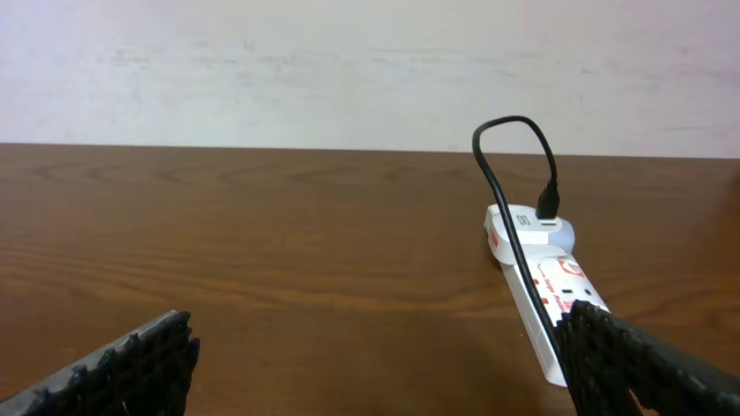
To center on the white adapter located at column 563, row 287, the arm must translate right.
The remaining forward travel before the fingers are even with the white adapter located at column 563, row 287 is 0.181 metres.
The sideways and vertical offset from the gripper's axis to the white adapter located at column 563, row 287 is 0.160 metres right and 0.116 metres down.
